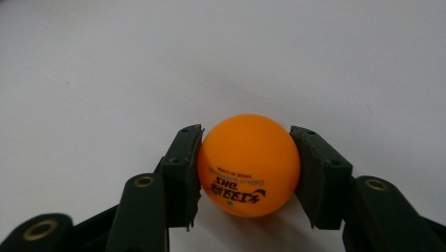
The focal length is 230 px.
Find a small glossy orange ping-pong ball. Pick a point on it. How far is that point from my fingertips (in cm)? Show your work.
Where the fingertips would meet: at (240, 139), depth ≈ 11.2 cm
Small glossy orange ping-pong ball: at (248, 163), depth ≈ 6.5 cm
Ahead = object depth - fingertip depth = 6.5 - 11.2 = -4.7 cm
Right of the fingertips ≈ -0.1 cm
Down from the fingertips ≈ 0.4 cm
Distance = sqrt(ahead^2 + right^2 + down^2) = sqrt((-4.7)^2 + (-0.1)^2 + 0.4^2) = 4.7 cm
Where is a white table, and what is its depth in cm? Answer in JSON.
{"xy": [104, 79], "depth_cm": 15.0}
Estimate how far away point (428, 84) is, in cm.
12.8
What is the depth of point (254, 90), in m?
0.136
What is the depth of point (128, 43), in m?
0.165
